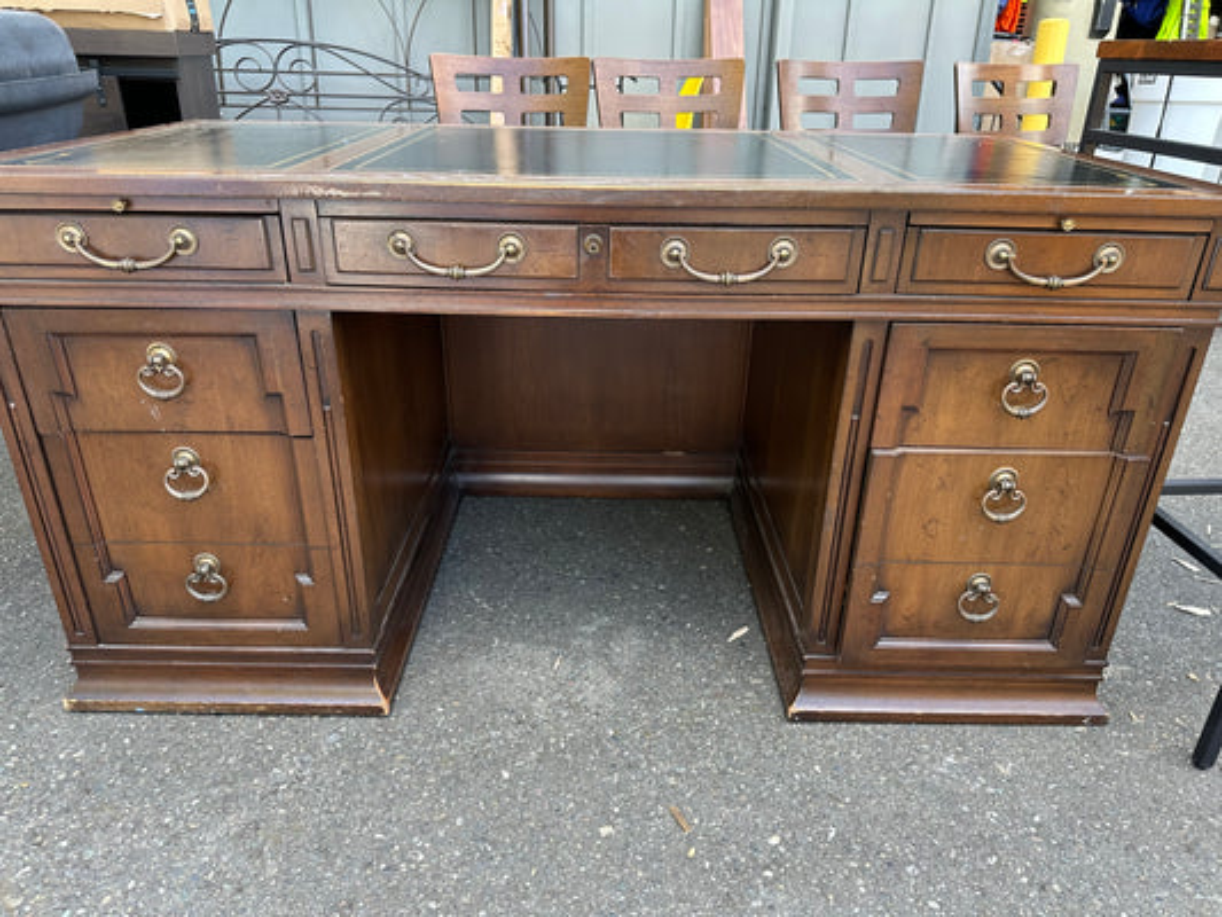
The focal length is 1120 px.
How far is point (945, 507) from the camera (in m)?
1.437
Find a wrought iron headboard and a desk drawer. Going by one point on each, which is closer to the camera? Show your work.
Wrought iron headboard: pixel (317, 83), depth ~ 346.3 cm
Desk drawer: pixel (1028, 388), depth ~ 136.2 cm
Depths: 136.2 < 346.3
Closer: desk drawer
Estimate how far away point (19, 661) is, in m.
1.608
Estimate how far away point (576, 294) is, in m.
1.304
